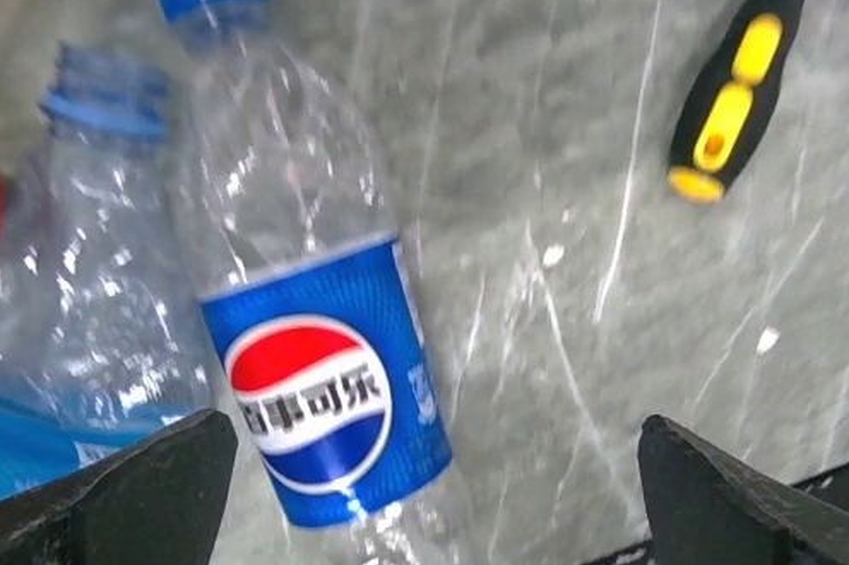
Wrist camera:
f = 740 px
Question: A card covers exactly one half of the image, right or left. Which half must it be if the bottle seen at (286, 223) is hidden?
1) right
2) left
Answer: 2)

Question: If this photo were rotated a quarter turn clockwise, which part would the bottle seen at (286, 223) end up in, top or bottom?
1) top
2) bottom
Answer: 1)

